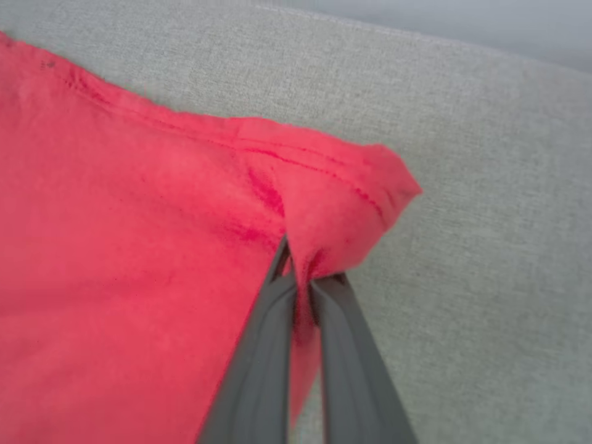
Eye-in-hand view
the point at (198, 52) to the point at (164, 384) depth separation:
34 millimeters.
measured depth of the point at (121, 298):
188 millimeters.
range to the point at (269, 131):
186 millimeters.
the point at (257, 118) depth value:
192 millimeters.
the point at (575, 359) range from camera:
160 millimeters.
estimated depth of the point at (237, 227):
189 millimeters.
